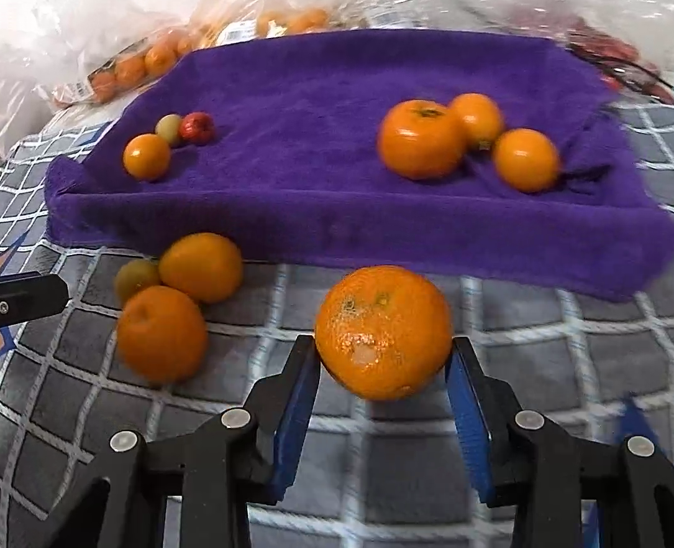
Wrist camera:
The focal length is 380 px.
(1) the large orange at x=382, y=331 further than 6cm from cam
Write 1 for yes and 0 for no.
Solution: 1
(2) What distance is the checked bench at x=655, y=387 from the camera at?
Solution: 11cm
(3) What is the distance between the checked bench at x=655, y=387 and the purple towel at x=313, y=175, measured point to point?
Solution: 20cm
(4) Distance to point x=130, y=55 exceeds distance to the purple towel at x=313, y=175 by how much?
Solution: 13cm
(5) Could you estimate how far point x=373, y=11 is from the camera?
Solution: 28cm
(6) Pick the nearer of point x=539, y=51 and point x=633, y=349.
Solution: Point x=633, y=349
